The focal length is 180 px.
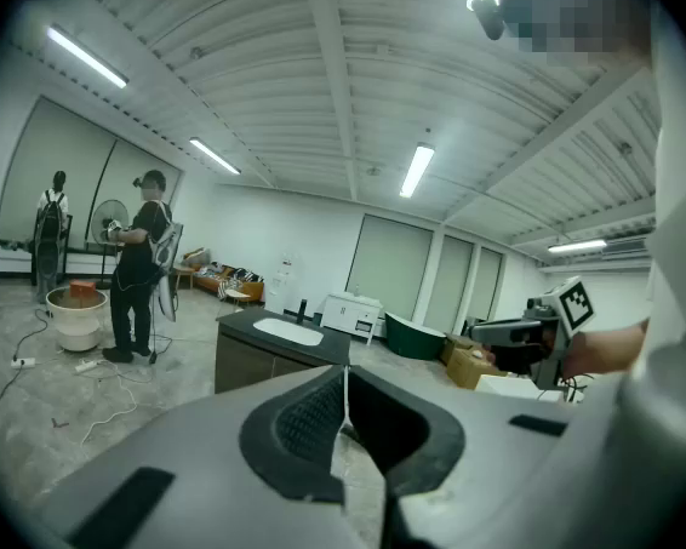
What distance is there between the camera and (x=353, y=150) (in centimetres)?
214.4

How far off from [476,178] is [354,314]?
289.3cm

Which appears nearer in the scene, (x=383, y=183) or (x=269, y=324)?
(x=269, y=324)

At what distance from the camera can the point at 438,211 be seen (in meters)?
3.35

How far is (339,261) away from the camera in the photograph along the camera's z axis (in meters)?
3.80

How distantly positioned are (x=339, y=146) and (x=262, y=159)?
5.645 ft

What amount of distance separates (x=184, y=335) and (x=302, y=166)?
3.23 metres

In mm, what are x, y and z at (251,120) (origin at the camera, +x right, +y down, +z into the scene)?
(-1251, -2102, 1901)

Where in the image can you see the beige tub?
(78, 314)

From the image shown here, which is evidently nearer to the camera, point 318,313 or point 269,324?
point 269,324

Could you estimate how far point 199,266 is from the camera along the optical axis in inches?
144.23

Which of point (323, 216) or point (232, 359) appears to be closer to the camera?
point (232, 359)

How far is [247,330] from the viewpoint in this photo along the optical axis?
0.97 metres

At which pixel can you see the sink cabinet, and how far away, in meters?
(270, 352), 0.922 meters

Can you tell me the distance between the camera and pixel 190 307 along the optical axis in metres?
2.53

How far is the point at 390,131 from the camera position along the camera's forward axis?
1726 mm

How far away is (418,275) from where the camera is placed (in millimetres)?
3682

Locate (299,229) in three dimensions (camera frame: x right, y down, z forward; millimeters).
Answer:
(-942, -983, 3881)

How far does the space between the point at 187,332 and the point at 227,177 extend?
4.02 metres
